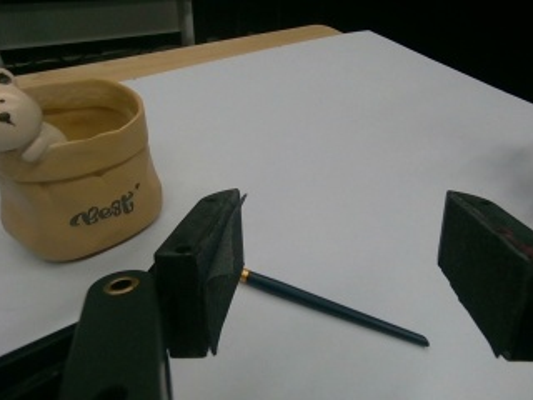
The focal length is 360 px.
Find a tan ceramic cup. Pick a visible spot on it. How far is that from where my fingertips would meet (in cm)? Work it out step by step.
Where the fingertips would meet: at (337, 224), depth ≈ 11.4 cm
Tan ceramic cup: at (82, 195), depth ≈ 18.4 cm
Ahead = object depth - fingertip depth = 18.4 - 11.4 = 7.0 cm
Right of the fingertips ≈ -12.5 cm
Down from the fingertips ≈ -1.0 cm
Straight-line distance = √(ahead² + right² + down²) = √(7.0² + (-12.5)² + (-1.0)²) = 14.4 cm
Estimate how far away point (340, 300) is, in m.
0.22
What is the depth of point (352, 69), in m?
0.48
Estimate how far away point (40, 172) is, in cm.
16.7
